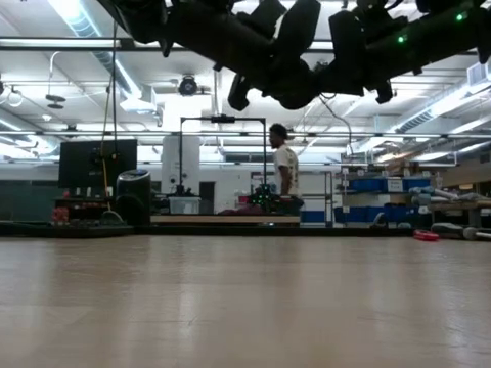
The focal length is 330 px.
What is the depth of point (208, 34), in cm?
38.6
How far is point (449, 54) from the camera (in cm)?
39.0
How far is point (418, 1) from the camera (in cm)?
40.4
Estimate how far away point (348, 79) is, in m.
0.427
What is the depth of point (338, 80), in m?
0.451
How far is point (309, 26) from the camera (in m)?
0.347
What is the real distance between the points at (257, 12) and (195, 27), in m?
0.087
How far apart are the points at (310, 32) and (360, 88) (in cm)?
16.3
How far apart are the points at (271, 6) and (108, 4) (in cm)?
19.9
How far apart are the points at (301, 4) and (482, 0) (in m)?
0.218
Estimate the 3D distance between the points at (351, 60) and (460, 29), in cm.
12.1
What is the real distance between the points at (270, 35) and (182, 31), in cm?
11.0
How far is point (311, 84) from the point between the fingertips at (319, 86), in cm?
2.3
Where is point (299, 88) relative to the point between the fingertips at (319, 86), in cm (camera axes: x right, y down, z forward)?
-3.0, 0.6, -1.0
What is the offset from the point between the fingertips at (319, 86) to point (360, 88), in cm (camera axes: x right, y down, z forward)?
6.1, 0.0, 1.1
